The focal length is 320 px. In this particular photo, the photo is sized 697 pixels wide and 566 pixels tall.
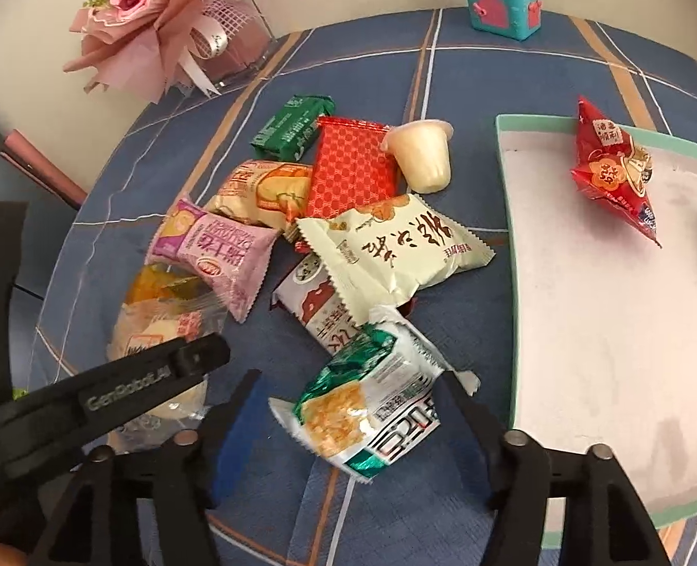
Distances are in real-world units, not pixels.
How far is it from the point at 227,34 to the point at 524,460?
0.42 meters

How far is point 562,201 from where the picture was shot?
155mm

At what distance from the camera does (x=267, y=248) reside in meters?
0.20

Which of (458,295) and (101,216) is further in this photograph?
(101,216)

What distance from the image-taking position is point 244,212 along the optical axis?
8.54 inches

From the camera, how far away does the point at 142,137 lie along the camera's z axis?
44.9 centimetres

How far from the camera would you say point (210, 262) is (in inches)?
7.35

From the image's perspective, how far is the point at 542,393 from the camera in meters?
0.12

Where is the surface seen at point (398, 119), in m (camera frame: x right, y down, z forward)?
(0.040, -0.130, 0.226)

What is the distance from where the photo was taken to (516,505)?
0.158 ft

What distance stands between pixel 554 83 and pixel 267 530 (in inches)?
15.54

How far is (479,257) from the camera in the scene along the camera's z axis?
15.9 centimetres

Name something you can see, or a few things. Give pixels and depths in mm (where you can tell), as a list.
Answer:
- green-and-white packet [368,407]: 110 mm
- red pouch [615,171]
- cream packet [394,248]: 151 mm
- white tray [599,340]: 121 mm

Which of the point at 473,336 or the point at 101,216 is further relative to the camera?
the point at 101,216

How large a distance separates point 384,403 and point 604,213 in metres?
0.17

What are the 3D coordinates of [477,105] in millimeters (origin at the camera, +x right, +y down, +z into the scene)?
(102, -140, 206)

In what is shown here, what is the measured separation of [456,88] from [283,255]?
20.0cm

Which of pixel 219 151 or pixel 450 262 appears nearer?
pixel 450 262
